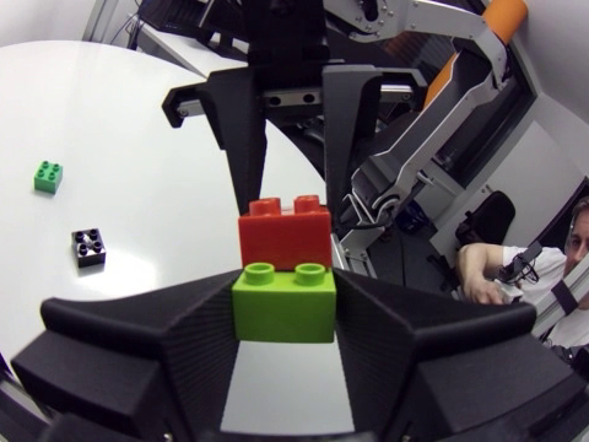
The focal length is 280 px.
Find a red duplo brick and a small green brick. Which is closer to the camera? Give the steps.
Red duplo brick: pixel (284, 237), depth ≈ 9.4 cm
Small green brick: pixel (49, 171), depth ≈ 23.7 cm
Comparison: 9.4 < 23.7
Closer: red duplo brick
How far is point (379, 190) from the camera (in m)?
0.397
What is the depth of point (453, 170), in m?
3.250
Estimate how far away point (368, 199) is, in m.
0.410
